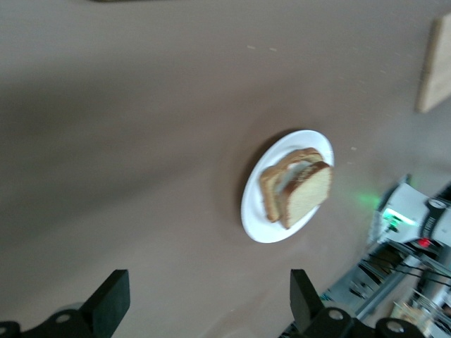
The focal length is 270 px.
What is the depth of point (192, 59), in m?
0.33
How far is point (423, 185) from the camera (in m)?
1.04
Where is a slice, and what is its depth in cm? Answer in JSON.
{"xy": [306, 191], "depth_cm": 45.8}
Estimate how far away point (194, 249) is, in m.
0.45
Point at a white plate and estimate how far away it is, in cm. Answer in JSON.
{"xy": [263, 232], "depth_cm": 51.7}
